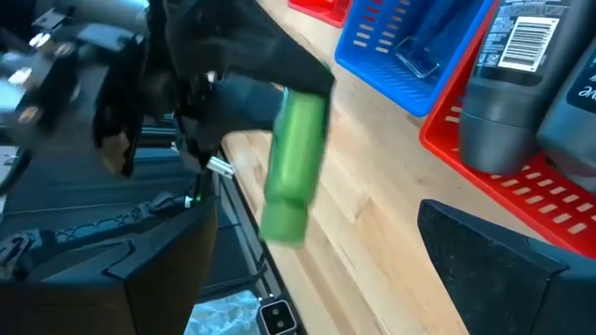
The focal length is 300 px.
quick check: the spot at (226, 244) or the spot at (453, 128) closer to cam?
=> the spot at (453, 128)
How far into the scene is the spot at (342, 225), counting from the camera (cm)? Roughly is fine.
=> about 35 cm
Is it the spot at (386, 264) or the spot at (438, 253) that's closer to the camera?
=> the spot at (438, 253)
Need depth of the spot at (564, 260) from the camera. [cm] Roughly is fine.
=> about 6 cm
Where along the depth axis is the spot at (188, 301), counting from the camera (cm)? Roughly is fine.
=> about 8 cm
